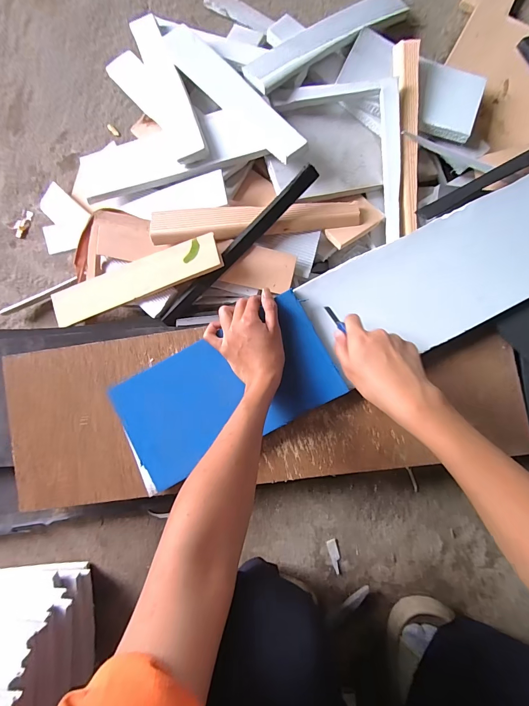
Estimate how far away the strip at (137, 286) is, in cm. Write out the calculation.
Opposite edges: (54, 312), (217, 249)
True size ≈ 25.5 cm
Apparent size = sqrt((217 - 54)^2 + (312 - 249)^2) = 175 px
Focal length ≈ 330 px
Distance = focal length * true size / apparent size = 330 * 25.5 / 175 = 48.1 cm
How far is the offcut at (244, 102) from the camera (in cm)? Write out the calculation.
Opposite edges: (167, 33), (296, 152)
True size ≈ 24.6 cm
Apparent size = sqrt((296 - 167)^2 + (152 - 33)^2) = 176 px
Distance = focal length * true size / apparent size = 330 * 24.6 / 176 = 46.1 cm
